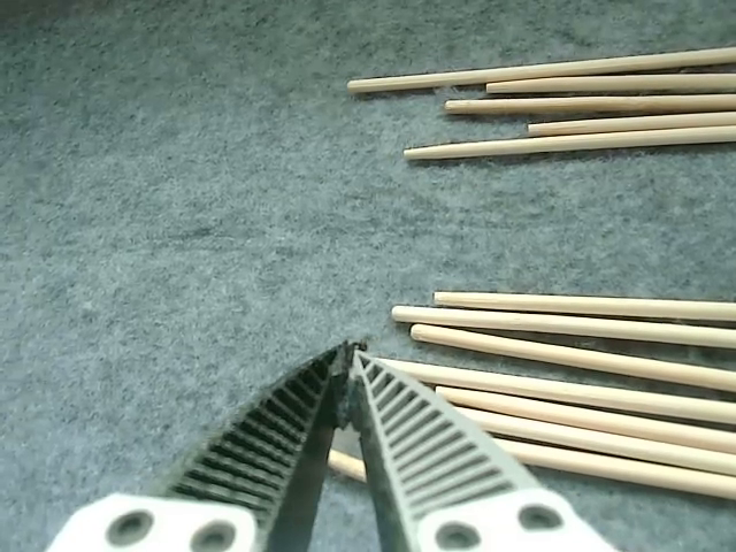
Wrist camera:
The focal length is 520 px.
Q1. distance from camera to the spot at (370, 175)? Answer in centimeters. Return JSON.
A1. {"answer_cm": 22.0}

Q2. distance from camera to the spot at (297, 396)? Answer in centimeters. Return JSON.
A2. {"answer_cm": 11.2}

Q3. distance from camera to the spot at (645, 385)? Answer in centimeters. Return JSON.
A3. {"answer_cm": 15.7}

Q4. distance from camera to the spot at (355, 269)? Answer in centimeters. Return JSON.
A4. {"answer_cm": 20.1}

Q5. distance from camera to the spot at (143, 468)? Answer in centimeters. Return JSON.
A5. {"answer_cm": 18.5}

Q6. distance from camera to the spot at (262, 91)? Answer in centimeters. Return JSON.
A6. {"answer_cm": 26.3}

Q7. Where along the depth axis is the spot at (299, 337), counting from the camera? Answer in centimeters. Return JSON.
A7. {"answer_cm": 19.4}

